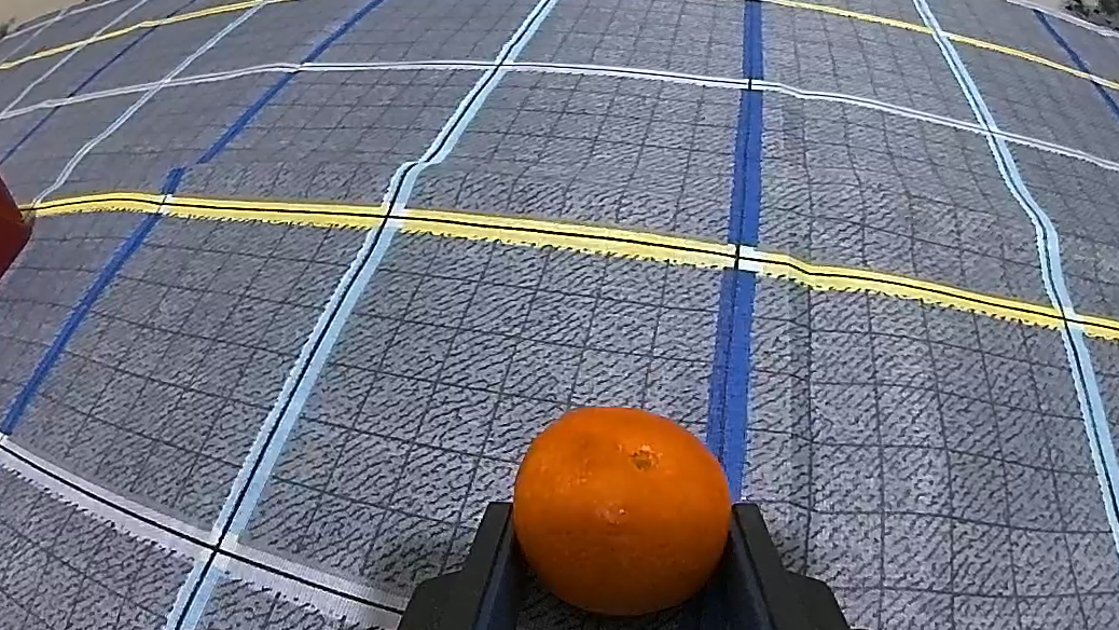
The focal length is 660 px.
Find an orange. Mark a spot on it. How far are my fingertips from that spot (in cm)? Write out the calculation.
Where the fingertips would meet: at (623, 537), depth ~ 12.9 cm
Orange: at (621, 510), depth ~ 9.9 cm
Forward = object depth - fingertip depth = 9.9 - 12.9 = -3.0 cm
Right of the fingertips ~ -0.1 cm
Down from the fingertips ~ -1.3 cm
Distance = sqrt(forward**2 + right**2 + down**2) = sqrt((-3.0)**2 + (-0.1)**2 + (-1.3)**2) = 3.3 cm
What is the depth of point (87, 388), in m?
0.15
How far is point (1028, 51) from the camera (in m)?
0.30
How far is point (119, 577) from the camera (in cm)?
11.6
